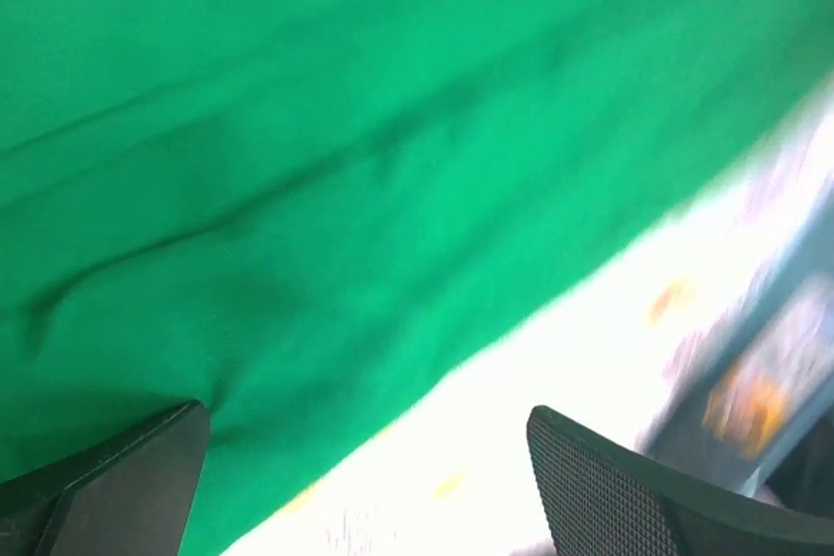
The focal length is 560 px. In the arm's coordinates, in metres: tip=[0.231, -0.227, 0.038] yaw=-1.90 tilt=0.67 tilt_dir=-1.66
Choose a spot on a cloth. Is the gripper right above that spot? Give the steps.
Cloth: pixel (267, 210)
Spot straight below the gripper: (304, 359)
Offset right in the image: about -0.005 m
Offset up in the image: about 0.050 m
Image right, in the arm's axes = (cos(yaw), sin(yaw)) = (cos(-1.90), sin(-1.90)) = (-0.323, -0.946)
Image up, in the arm's axes = (-sin(yaw), cos(yaw)) = (0.946, -0.323)
Move = offset right * image right + offset up * image up = -0.005 * (-0.323, -0.946) + 0.050 * (0.946, -0.323) = (0.049, -0.011) m
Target = tip + move = (0.231, -0.227) + (0.049, -0.011) = (0.280, -0.238) m
Distance to move = sqrt(0.049^2 + (-0.011)^2) = 0.050 m
Lined up (within 0.02 m)? 0.050 >= 0.02, so no
